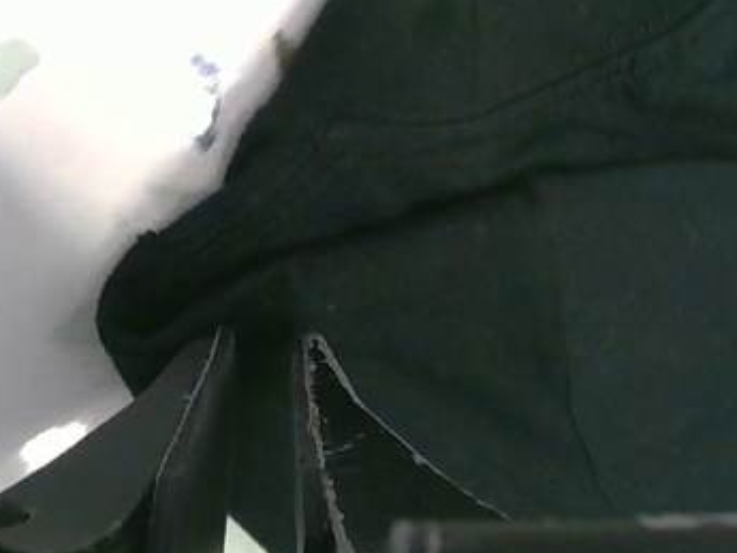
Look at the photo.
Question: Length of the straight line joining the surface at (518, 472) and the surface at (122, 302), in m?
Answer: 0.098 m

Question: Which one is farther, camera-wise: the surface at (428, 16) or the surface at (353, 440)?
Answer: the surface at (428, 16)

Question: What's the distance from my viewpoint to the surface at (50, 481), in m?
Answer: 0.081 m

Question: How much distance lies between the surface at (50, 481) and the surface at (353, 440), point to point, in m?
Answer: 0.033 m

